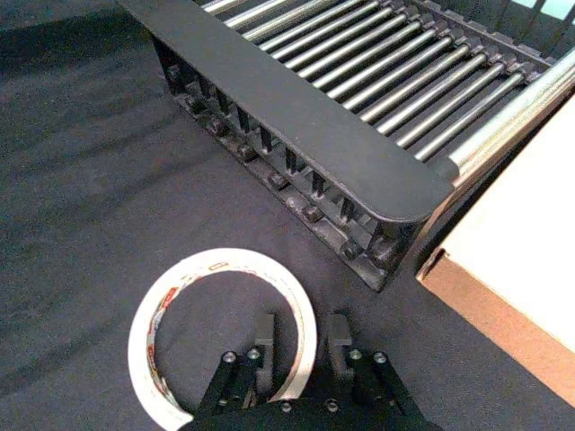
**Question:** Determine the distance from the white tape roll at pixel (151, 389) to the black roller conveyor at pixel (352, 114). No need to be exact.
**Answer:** 151 millimetres.

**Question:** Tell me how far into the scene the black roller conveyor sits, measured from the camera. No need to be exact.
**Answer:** 142 millimetres.

